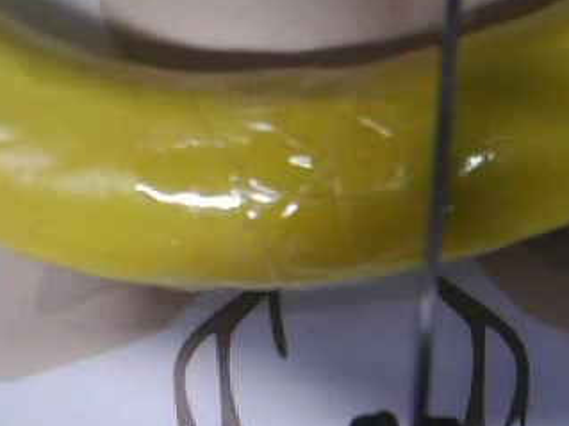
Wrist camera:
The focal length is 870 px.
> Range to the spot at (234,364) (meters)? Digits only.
0.169
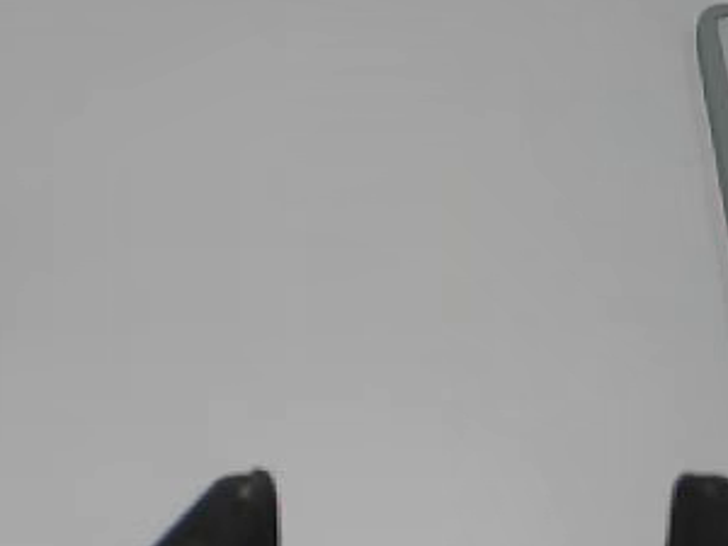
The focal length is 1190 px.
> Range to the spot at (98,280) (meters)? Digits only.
0.443
